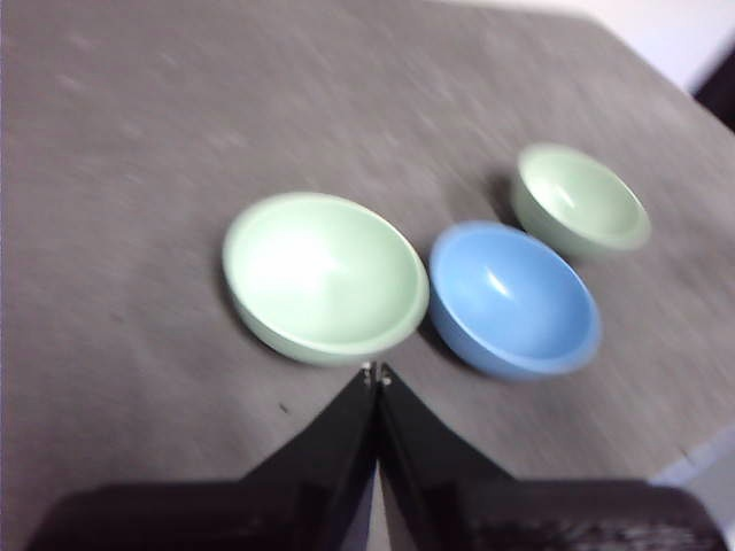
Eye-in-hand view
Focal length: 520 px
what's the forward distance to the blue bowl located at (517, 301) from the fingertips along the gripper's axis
The blue bowl located at (517, 301) lies ahead of the gripper tips, along the gripper axis, by 29.9 centimetres.
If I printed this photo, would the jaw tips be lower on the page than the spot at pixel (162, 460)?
No.
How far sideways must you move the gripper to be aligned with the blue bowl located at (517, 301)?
To line the gripper up with the blue bowl located at (517, 301), it needs to move 12.2 centimetres right.
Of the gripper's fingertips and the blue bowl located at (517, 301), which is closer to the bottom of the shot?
The gripper's fingertips are closer to the bottom edge than the blue bowl located at (517, 301).
